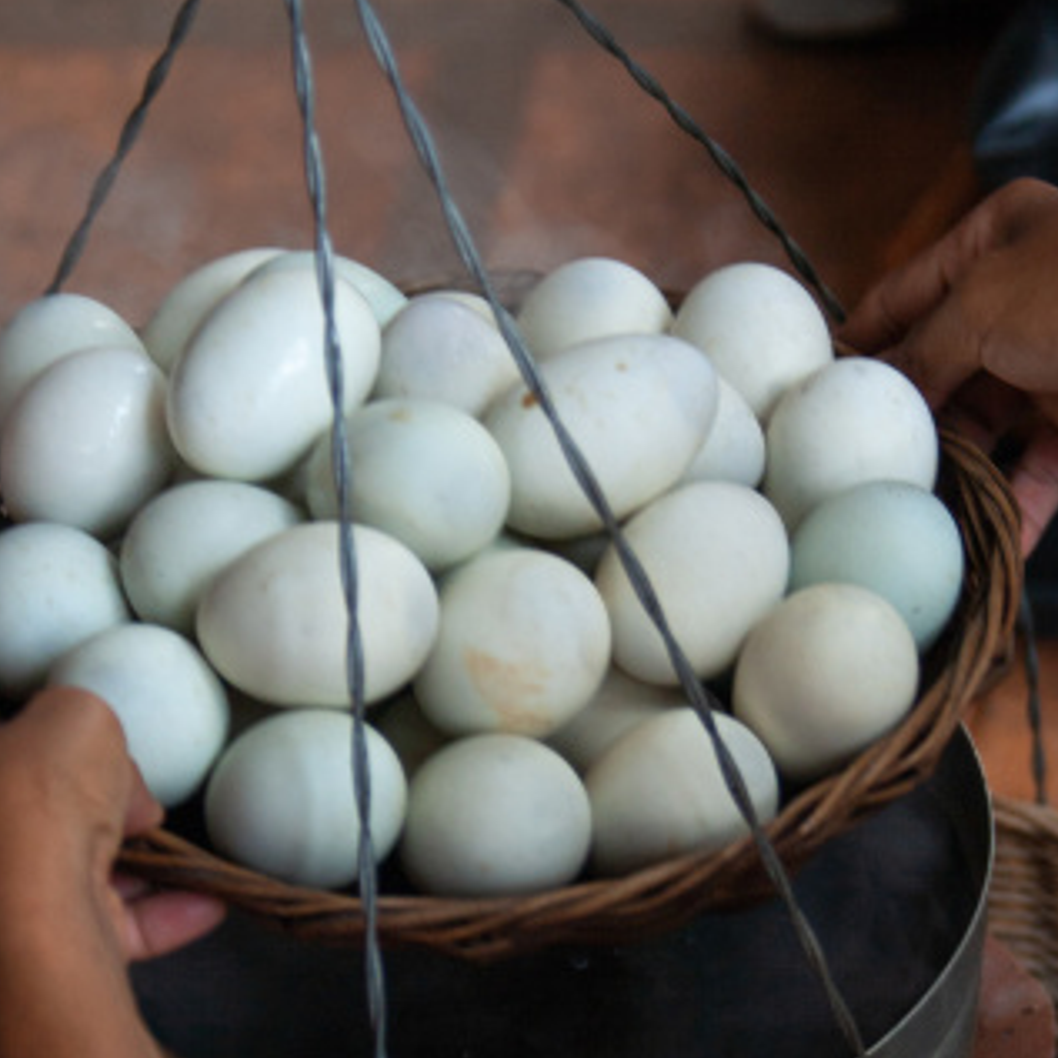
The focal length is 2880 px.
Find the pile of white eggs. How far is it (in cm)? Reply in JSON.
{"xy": [465, 562], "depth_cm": 79.2}
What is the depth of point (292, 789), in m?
0.743
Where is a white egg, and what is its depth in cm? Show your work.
Location: (312, 622)
Opposite edges: (198, 632), (435, 602)
Size in the image = √((435 - 198)² + (632 - 602)²) = 239 px
True size ≈ 6.2 cm
Distance = focal length · true size / size in the image = 2880 · 6.2 / 239 = 74.7 cm
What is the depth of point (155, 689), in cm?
75.1
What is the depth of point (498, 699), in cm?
76.7
